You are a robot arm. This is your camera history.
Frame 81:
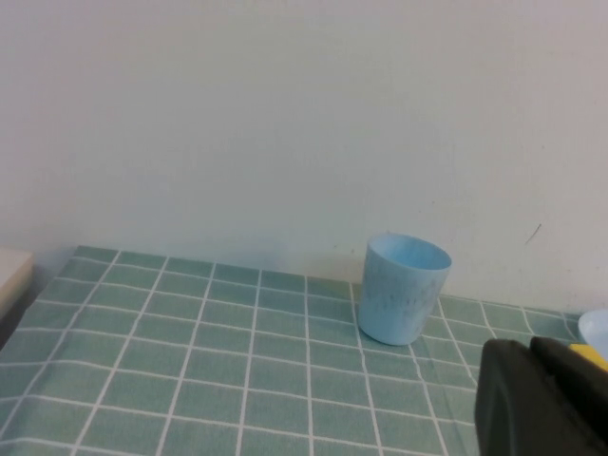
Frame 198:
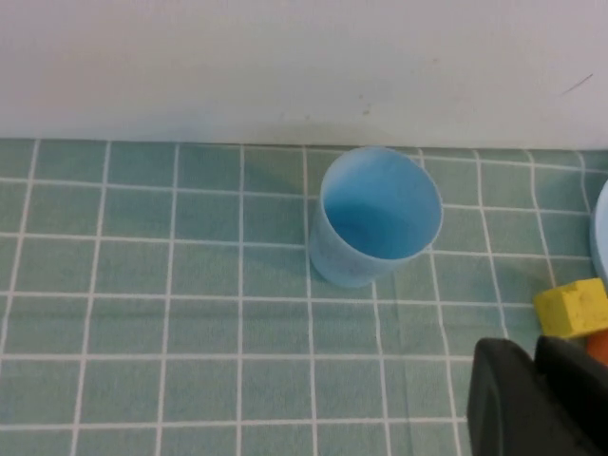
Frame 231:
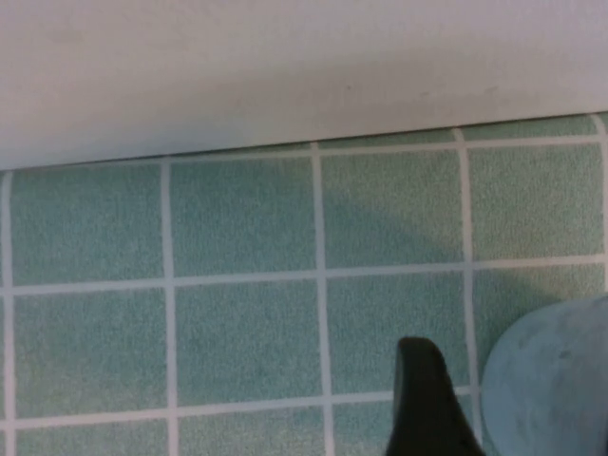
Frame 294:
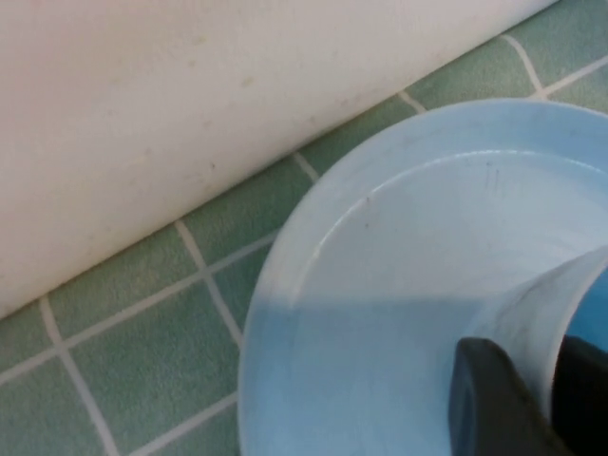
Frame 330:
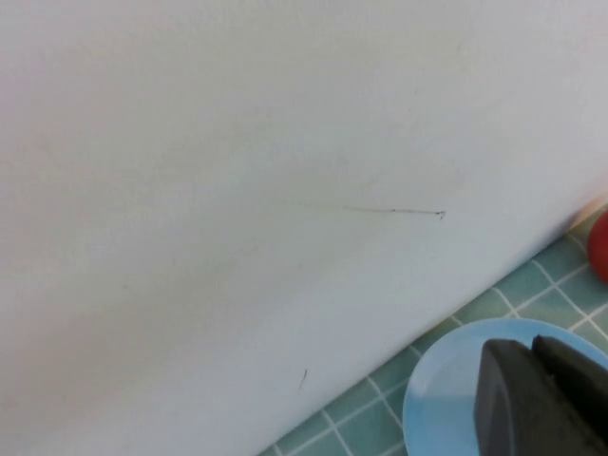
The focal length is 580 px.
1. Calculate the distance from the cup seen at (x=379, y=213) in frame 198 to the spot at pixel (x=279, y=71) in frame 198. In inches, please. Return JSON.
{"answer_in": 5.2}
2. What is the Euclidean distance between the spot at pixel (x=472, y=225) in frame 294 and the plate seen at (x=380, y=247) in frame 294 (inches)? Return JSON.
{"answer_in": 1.4}
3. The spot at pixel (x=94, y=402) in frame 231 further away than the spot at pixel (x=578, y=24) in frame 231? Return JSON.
{"answer": true}
